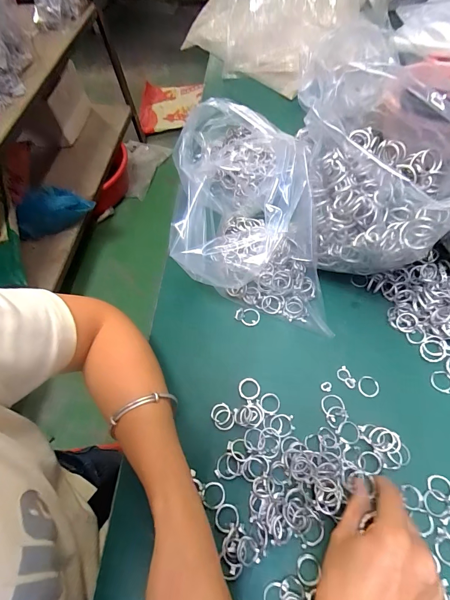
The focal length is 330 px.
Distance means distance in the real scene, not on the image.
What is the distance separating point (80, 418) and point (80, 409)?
0.025 metres

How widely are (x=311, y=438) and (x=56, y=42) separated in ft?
4.639

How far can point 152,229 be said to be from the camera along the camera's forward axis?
4.410 feet

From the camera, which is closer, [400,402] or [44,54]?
[400,402]

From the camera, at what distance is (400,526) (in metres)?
0.217

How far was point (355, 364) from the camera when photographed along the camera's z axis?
0.350 meters

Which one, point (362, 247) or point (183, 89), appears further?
point (183, 89)

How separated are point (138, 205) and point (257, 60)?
0.948m

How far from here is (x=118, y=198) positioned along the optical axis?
1389mm

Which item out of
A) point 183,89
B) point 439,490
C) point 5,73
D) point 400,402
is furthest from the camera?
point 183,89

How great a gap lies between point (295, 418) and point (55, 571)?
0.730ft

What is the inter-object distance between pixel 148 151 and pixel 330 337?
1602 mm

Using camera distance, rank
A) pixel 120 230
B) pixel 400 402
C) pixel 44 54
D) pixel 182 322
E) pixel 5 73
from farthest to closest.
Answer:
1. pixel 120 230
2. pixel 44 54
3. pixel 5 73
4. pixel 182 322
5. pixel 400 402

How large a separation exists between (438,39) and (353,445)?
55.2cm

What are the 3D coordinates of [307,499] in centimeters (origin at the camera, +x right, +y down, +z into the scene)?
(7.2, 17.4, 28.5)

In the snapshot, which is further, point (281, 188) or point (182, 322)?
point (182, 322)

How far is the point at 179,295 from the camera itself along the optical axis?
16.11 inches

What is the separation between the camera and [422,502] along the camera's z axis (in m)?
0.285

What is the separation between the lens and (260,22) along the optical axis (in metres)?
0.565

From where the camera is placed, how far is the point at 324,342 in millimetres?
367

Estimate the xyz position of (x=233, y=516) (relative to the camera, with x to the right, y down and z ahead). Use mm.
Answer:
(7, 191, 288)

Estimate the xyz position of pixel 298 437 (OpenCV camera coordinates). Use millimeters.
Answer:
(71, 133, 316)

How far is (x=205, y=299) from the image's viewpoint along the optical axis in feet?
1.320
